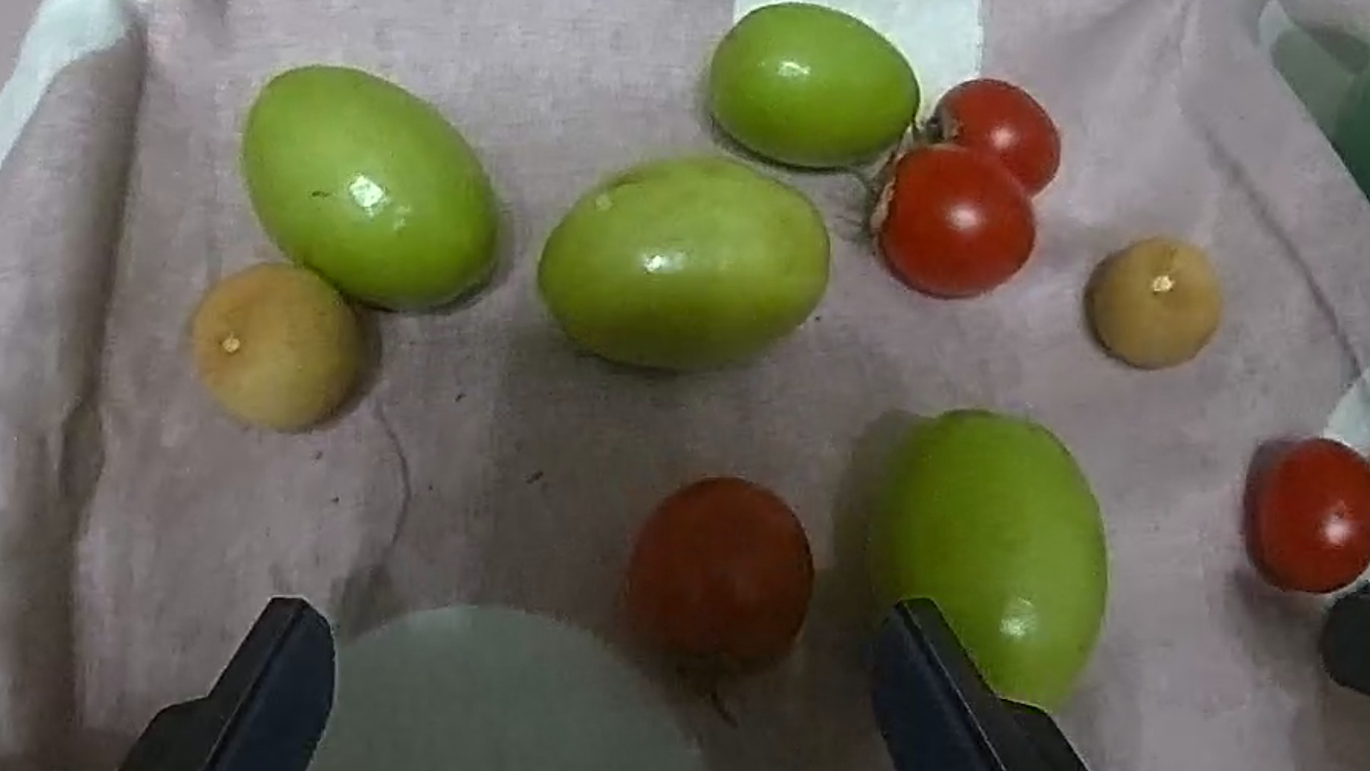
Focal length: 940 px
In this shot, the vertical image direction of the red tomato at column 716, row 568 with respect to the brown fruits is down.
Answer: to be horizontally centred in the photo, the brown fruits moves right.
The move from the red tomato at column 716, row 568 to the green fruit at column 991, row 545 in camera left/right, up/down and forward/back is 1.5 inches right, 0.1 inches up and 0.1 inches back.
